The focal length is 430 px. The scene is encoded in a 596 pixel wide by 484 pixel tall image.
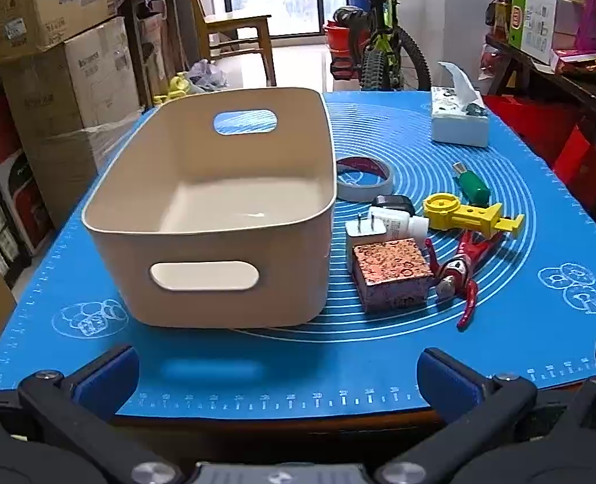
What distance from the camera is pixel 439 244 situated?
0.432 meters

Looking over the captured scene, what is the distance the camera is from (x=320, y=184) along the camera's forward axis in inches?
20.53

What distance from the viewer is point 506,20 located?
1173 millimetres

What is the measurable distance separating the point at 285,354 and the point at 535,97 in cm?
137.5

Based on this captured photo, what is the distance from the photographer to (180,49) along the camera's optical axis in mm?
1952

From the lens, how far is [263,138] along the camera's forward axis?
0.532 metres

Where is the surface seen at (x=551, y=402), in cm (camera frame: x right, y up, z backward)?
(6.1, -3.8, -8.4)

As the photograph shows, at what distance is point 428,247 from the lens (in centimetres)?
38.7

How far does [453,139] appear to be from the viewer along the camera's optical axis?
0.606 metres

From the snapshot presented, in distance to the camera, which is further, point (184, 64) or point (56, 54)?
point (184, 64)

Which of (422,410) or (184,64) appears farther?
(184,64)

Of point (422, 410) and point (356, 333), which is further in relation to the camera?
point (356, 333)

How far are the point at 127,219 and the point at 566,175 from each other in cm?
104.7

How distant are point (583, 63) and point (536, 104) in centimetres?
26.9

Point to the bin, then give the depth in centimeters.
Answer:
(217, 211), 49.6 centimeters

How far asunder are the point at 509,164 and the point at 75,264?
58.9 centimetres

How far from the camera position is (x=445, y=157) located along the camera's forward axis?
581 millimetres

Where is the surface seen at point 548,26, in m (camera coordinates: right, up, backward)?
(0.708, 0.607, -0.941)
